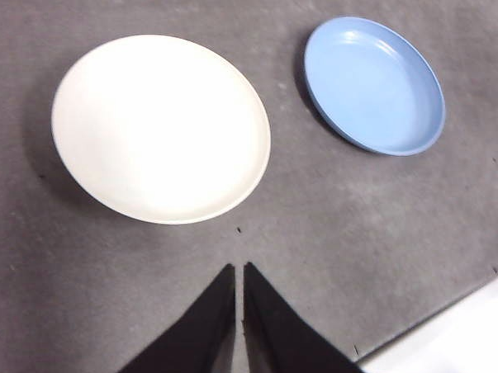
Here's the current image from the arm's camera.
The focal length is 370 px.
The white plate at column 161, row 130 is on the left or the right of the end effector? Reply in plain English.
Relative to the gripper, the white plate at column 161, row 130 is on the left.
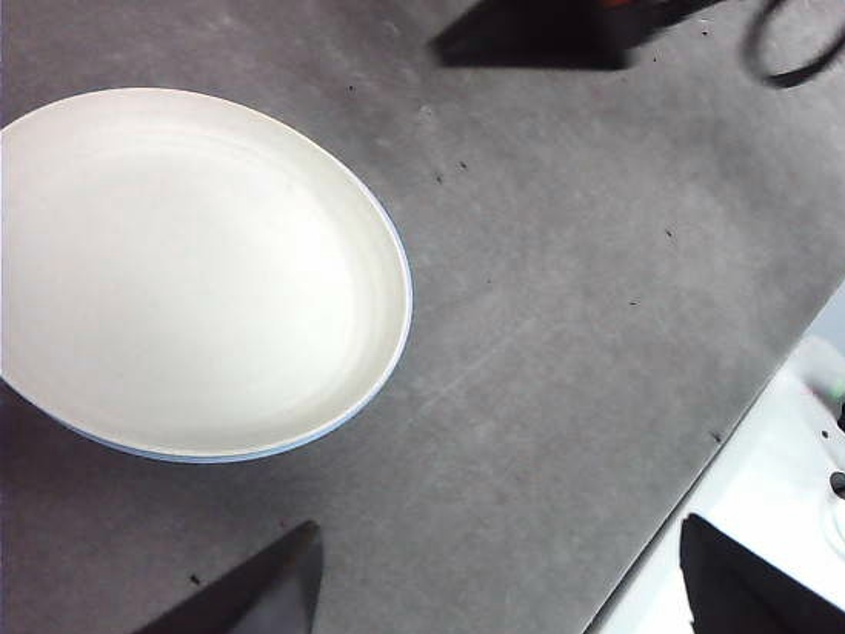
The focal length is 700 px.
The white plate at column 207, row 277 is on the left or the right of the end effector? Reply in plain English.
Relative to the gripper, the white plate at column 207, row 277 is on the left.
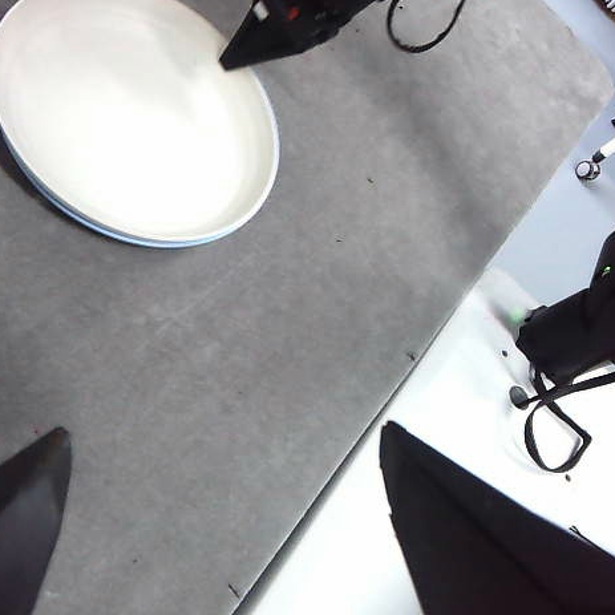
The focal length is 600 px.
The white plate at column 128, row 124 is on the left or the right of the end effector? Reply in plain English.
Relative to the gripper, the white plate at column 128, row 124 is on the left.
